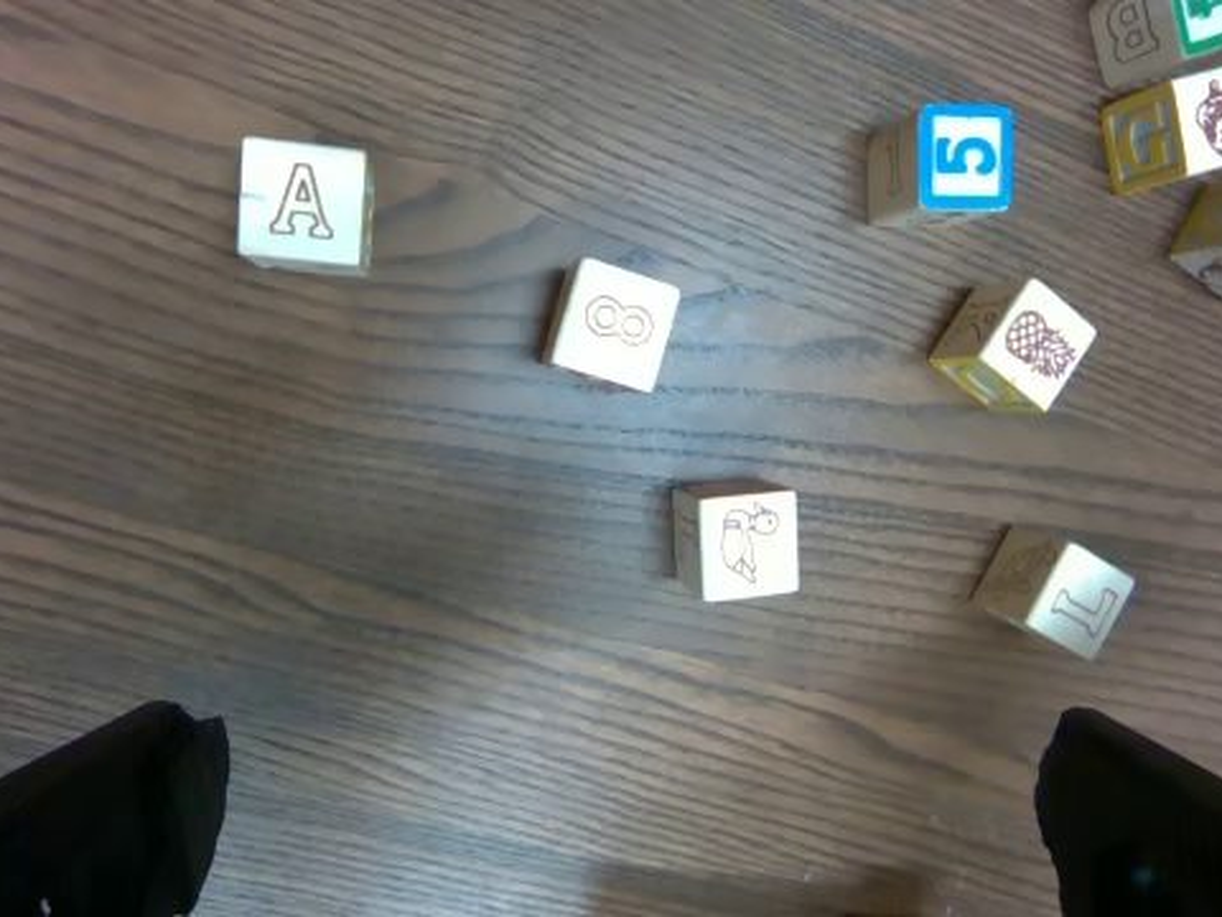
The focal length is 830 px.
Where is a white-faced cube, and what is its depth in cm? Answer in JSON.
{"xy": [304, 182], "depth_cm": 20.9}
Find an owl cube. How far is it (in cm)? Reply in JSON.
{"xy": [1017, 342], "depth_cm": 25.0}
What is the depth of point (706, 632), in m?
0.272
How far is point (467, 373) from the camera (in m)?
0.250
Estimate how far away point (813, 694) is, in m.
0.281
